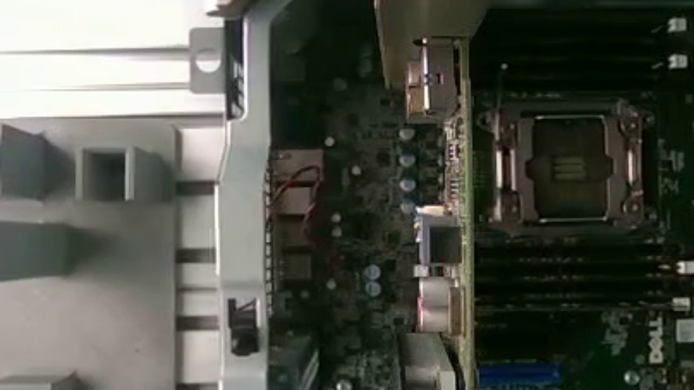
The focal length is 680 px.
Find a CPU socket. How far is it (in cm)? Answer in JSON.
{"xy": [569, 176], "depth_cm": 38.4}
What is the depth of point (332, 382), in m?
0.383
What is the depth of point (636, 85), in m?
0.387
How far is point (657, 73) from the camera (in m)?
0.386
